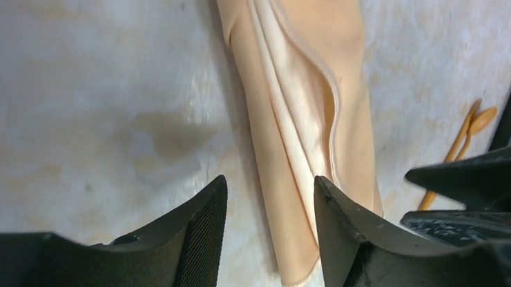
Compared with the jaws, the spoon @ x=484, y=117 is off to the right.
Compared with the jaws, the cloth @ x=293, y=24 is off to the right.
The axial distance from the jaws to the spoon @ x=484, y=117 is 0.19 m.
